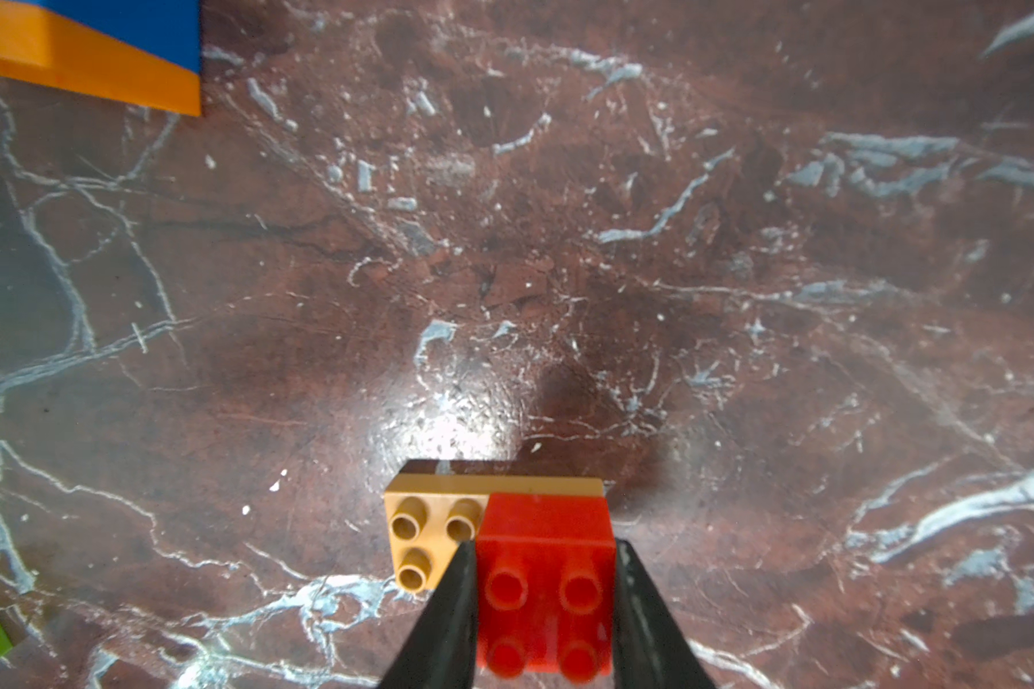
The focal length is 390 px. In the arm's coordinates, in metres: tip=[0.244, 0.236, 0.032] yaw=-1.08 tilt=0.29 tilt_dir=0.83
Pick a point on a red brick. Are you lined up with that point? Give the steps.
Red brick: at (545, 608)
Where the gripper would land: (544, 559)
Gap right in the image ≈ 0.001 m
Gap up in the image ≈ -0.004 m
Image right, in the arm's axes = (cos(yaw), sin(yaw)) = (cos(-1.08), sin(-1.08)) = (0.471, -0.882)
Image up, in the arm's axes = (-sin(yaw), cos(yaw)) = (0.882, 0.471)
Move = gap right · image right + gap up · image up = 0.001 · (0.471, -0.882) + (-0.004) · (0.882, 0.471) = (-0.003, -0.003) m
Goal = tip + move = (0.244, 0.236) + (-0.003, -0.003) = (0.241, 0.233) m
Length of the move = √((-0.003)² + (-0.003)²) = 0.004 m
Lined up (within 0.02 m)? 0.004 < 0.02, so yes
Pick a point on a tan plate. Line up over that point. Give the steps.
Tan plate: at (429, 530)
Where the gripper would land: (544, 559)
Gap right in the image ≈ -0.035 m
Gap up in the image ≈ -0.005 m (measured parallel to the ground, though from here the point appears above the landing spot)
Image right, in the arm's axes = (cos(yaw), sin(yaw)) = (cos(-1.08), sin(-1.08)) = (0.471, -0.882)
Image up, in the arm's axes = (-sin(yaw), cos(yaw)) = (0.882, 0.471)
Move = gap right · image right + gap up · image up = -0.035 · (0.471, -0.882) + (-0.005) · (0.882, 0.471) = (-0.021, 0.029) m
Goal = tip + move = (0.244, 0.236) + (-0.021, 0.029) = (0.223, 0.265) m
Length of the move = √((-0.021)² + 0.029²) = 0.036 m
Lined up before moving (within 0.02 m)? 0.036 ≥ 0.02, so no
